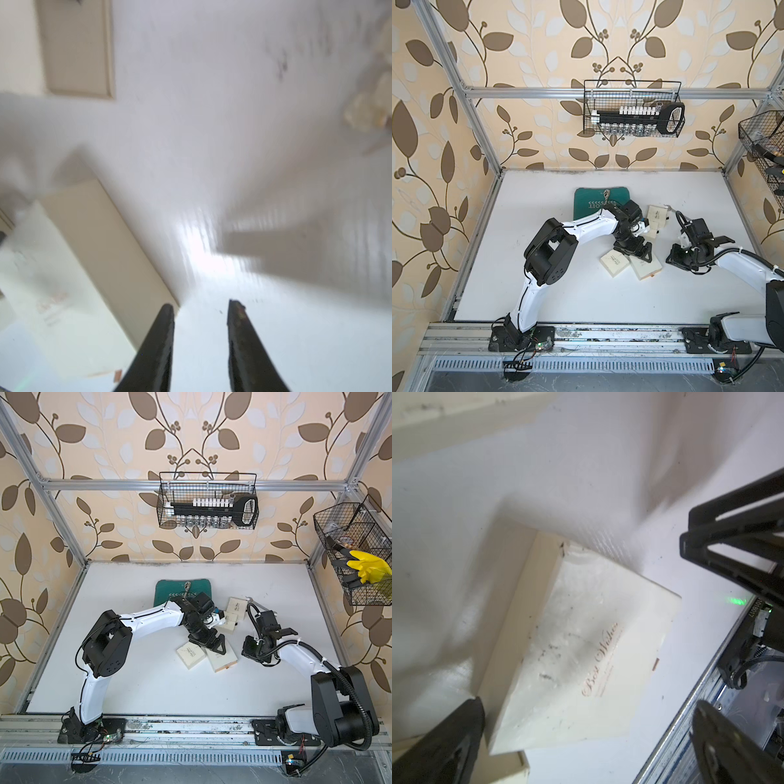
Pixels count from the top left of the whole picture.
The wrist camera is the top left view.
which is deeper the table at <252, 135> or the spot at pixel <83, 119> spot at pixel <83, 119>
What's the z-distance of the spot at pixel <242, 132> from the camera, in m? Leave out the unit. 0.091
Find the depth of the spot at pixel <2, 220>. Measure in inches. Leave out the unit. 6.7
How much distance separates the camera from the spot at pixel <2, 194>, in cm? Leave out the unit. 16.0
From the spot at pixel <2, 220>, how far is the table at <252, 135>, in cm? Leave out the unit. 19.6
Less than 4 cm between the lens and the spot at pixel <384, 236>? No.
